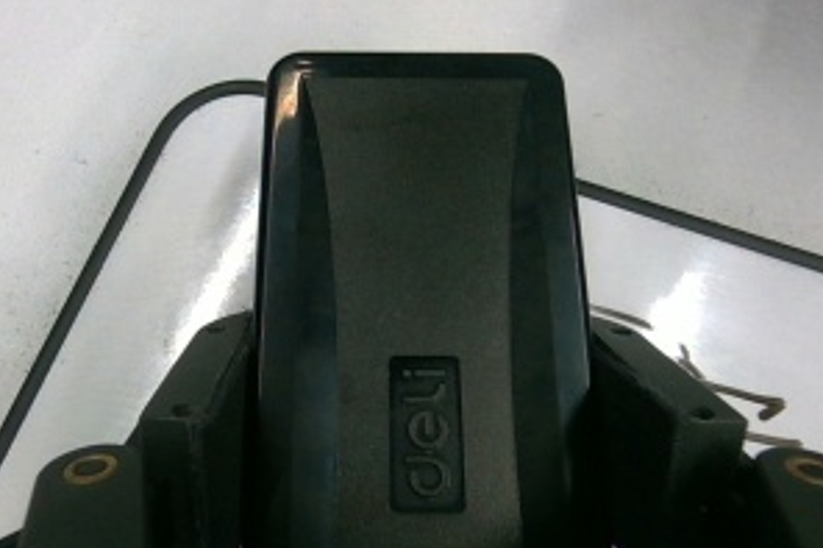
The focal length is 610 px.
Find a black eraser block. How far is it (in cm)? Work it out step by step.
Position in the image: (415, 363)
Opposite edges: (257, 353), (588, 353)
Span in the image = 588 - 257 = 331 px
Physical span ≈ 4.4 cm
Distance = focal length * physical span / span in the image = 610 * 4.4 / 331 = 8.1 cm
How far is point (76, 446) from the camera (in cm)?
11.9
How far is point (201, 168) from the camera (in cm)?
13.3
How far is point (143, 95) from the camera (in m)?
0.142
